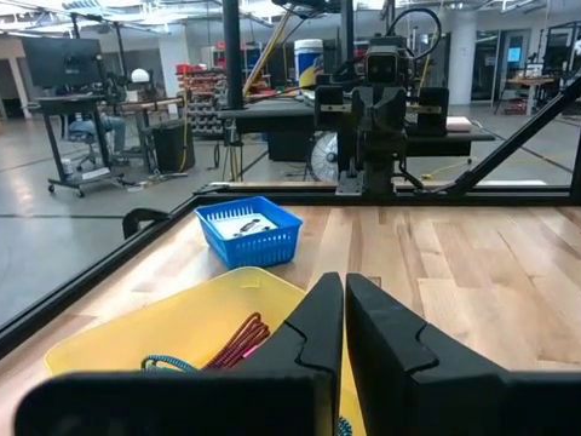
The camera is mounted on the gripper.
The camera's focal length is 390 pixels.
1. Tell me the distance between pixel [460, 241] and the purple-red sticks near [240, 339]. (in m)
~0.360 meters
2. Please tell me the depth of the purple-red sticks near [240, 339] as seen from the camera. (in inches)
The depth is 12.7 inches.
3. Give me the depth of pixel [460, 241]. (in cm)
54.0 centimeters from the camera.
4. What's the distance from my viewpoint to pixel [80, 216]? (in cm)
I'd say 273.7 centimeters.
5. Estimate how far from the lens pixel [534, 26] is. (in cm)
About 324.4 centimeters from the camera.
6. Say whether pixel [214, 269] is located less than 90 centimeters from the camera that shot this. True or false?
true
